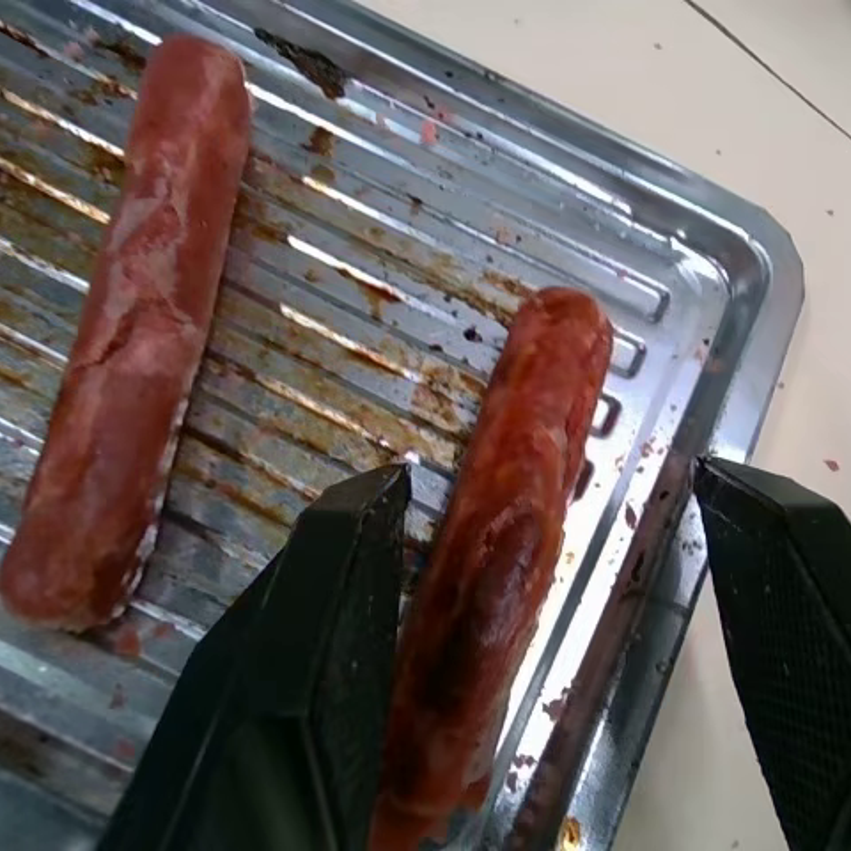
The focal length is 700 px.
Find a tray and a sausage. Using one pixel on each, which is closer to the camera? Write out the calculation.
Tray: pixel (419, 190), depth ≈ 14.7 cm
Sausage: pixel (80, 548), depth ≈ 9.7 cm
Depths: 9.7 < 14.7
Answer: sausage
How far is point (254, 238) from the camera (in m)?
0.138
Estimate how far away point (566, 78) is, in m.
0.175
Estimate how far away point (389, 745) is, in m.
0.098
